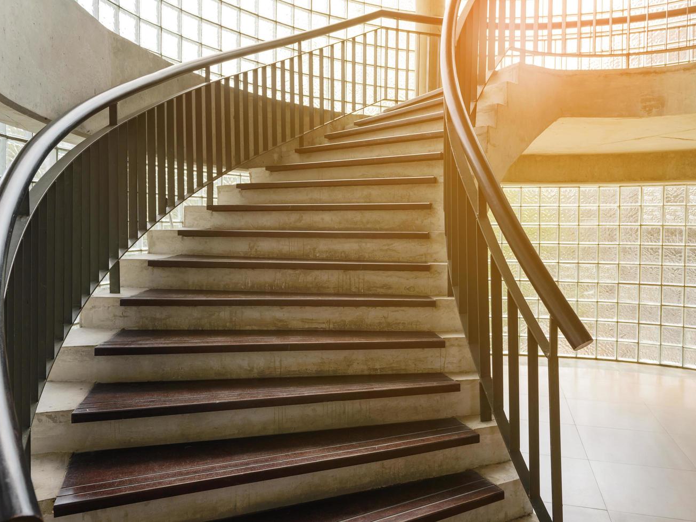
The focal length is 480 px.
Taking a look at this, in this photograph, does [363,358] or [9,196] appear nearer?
[9,196]

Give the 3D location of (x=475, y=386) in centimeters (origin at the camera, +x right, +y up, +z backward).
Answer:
(56, -56, -210)

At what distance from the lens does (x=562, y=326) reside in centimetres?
136

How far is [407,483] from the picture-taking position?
1841mm

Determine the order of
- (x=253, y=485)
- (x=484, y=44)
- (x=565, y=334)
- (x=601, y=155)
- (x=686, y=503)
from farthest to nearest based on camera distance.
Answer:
(x=601, y=155), (x=484, y=44), (x=686, y=503), (x=253, y=485), (x=565, y=334)

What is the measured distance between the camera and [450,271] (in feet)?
7.13

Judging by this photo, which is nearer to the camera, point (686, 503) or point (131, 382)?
point (131, 382)

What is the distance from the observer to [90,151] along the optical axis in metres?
2.09

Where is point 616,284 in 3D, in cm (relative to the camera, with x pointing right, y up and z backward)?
(379, -33, -666)

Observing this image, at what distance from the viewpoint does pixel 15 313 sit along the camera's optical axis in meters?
1.49

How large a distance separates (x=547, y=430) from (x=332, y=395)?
232 cm

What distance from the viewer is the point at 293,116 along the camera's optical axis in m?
3.87

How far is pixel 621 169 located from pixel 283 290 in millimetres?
5096

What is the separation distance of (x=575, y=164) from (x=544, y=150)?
0.52 m

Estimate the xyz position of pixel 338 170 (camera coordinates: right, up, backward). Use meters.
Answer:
(-0.06, 0.65, -3.40)

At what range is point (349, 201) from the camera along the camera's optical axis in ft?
10.2

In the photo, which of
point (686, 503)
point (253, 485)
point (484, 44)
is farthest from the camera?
point (484, 44)

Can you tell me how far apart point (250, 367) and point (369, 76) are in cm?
533

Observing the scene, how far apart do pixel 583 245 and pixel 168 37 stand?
5.93 meters

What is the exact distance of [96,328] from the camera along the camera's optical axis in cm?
225

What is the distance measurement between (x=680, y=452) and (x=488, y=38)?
3.14 m

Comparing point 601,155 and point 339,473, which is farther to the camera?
point 601,155

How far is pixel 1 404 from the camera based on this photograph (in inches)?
30.0
